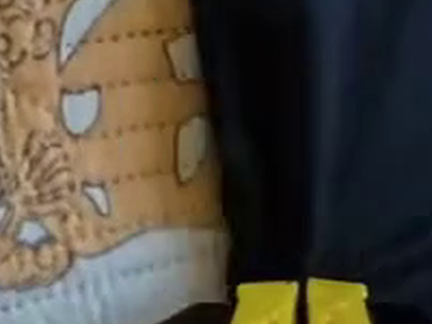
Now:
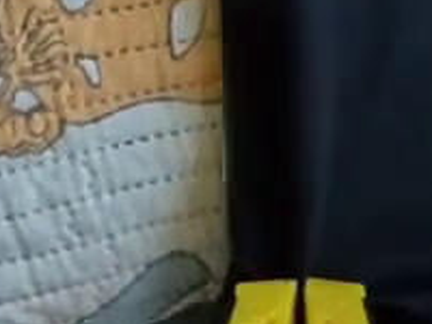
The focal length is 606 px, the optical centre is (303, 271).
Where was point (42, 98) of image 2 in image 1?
[49, 229]
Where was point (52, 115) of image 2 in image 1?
[61, 247]
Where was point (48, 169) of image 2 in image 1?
[58, 302]
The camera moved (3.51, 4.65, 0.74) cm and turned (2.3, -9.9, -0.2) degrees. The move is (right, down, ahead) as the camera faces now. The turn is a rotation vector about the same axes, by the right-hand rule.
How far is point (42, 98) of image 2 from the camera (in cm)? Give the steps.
Match in image 1: (49, 229)
Lens distortion: too large to triangulate
Depth by eye: about 16.8 cm
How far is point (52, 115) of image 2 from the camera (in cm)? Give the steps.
Match in image 1: (61, 247)
Lens distortion: too large to triangulate
Depth by eye: about 16.9 cm
